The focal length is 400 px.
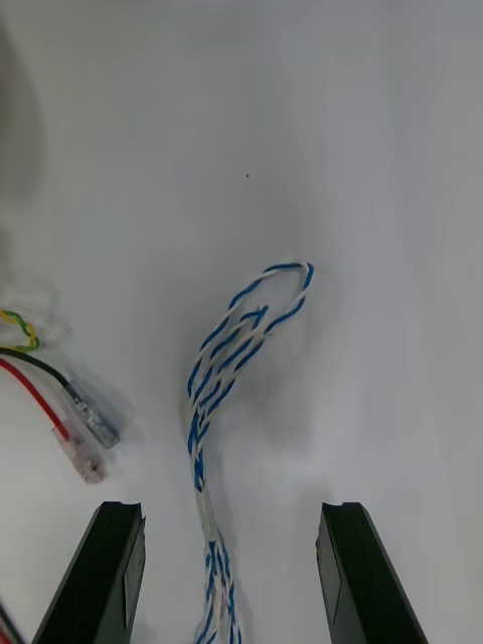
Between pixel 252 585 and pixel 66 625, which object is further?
pixel 252 585

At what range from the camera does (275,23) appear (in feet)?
0.300

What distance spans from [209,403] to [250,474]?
0.028m

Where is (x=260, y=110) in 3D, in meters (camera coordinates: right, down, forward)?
(0.007, -0.052, 0.097)

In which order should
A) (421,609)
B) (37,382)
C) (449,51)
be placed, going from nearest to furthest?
(449,51) → (37,382) → (421,609)

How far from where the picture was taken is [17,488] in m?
0.128

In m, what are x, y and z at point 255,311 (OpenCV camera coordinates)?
(0.006, -0.003, 0.110)

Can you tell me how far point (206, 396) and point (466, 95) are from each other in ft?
0.336

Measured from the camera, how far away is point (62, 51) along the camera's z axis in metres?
0.094

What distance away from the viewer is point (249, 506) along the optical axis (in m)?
0.128

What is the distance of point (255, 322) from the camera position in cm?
11.1

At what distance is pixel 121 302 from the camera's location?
0.362ft

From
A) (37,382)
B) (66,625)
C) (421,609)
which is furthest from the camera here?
(421,609)

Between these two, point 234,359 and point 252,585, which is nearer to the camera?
point 234,359

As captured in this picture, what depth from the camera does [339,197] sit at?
0.102 metres

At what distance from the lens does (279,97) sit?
0.096 m

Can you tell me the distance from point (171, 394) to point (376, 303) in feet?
0.210

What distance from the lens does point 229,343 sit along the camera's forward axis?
113 millimetres

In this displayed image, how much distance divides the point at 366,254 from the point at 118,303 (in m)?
0.069

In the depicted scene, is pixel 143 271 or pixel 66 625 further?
pixel 143 271

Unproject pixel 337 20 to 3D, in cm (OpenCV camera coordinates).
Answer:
(2.4, -7.0, 9.1)

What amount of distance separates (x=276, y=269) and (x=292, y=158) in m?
0.028

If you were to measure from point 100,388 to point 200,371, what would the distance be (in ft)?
0.100
